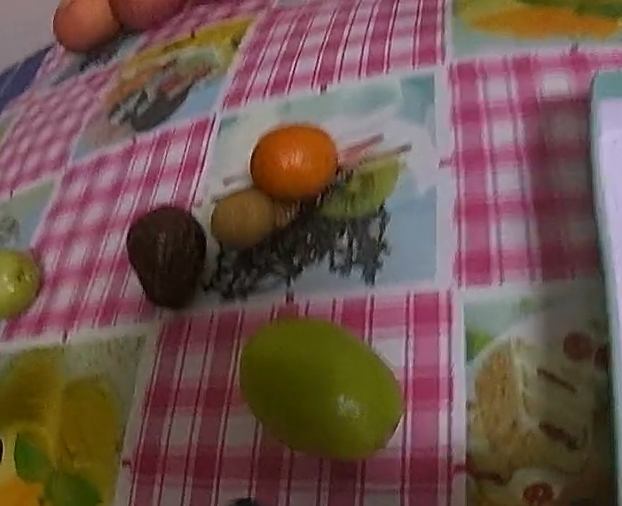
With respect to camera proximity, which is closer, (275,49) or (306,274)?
(306,274)

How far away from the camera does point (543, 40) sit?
0.229 meters

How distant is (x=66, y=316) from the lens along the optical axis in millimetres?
248

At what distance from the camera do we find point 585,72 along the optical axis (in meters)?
0.208

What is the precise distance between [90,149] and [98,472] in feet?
0.691

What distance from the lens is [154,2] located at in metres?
0.396

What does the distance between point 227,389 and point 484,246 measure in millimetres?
103

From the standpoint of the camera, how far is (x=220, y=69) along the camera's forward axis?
31.3 centimetres

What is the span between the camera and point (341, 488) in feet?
0.499

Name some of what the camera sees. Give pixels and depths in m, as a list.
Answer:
- green mango (321, 399): 0.139 m
- small brown fruit (243, 216): 0.210 m
- small green fruit (3, 284): 0.246 m
- orange (292, 162): 0.207 m
- avocado (166, 256): 0.207 m

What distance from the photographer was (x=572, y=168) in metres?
0.187

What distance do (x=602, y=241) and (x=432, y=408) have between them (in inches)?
2.79

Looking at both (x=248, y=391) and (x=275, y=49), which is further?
(x=275, y=49)

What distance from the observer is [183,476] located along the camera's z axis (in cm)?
17.5

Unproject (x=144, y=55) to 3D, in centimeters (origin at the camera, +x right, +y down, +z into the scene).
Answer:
(-12.9, -15.2, 38.3)

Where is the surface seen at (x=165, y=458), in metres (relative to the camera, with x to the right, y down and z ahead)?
(-0.055, 0.071, 0.182)

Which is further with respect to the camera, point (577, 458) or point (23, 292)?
point (23, 292)

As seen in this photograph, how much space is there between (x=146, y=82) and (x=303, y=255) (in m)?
0.210
